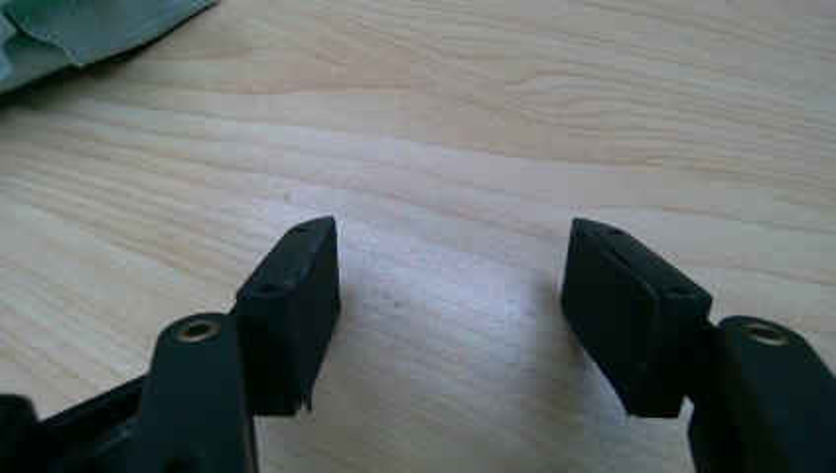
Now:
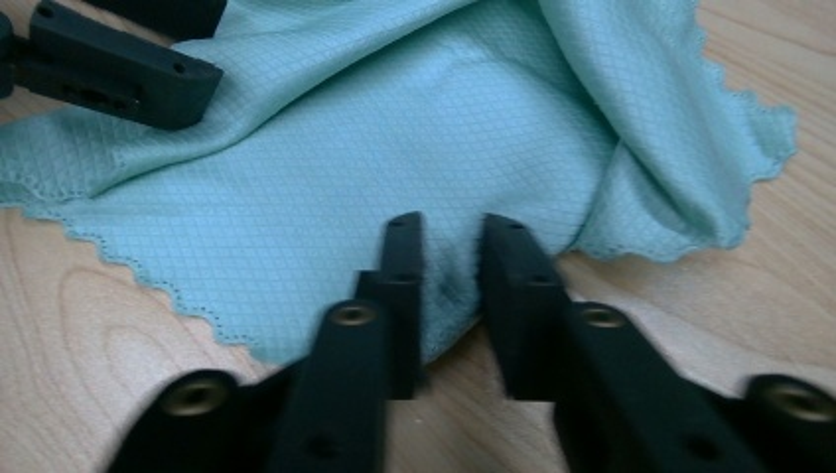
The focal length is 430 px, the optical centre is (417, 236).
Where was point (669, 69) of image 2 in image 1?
out of view
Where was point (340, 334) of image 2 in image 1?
on the gripper
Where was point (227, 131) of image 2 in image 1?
out of view
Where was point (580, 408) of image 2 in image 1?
on the gripper
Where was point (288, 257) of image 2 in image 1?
out of view
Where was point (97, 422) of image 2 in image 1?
out of view
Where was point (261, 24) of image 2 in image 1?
out of view
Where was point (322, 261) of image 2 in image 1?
out of view
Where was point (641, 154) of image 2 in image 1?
out of view
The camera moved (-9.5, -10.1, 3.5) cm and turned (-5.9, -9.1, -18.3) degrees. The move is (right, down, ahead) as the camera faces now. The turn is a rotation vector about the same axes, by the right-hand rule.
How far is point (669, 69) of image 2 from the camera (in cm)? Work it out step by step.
Match in image 1: out of view, so can't triangulate
Depth: about 10.1 cm
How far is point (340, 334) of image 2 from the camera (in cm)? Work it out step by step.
Match in image 1: it moves with the camera, so can't triangulate
Depth: about 6.5 cm
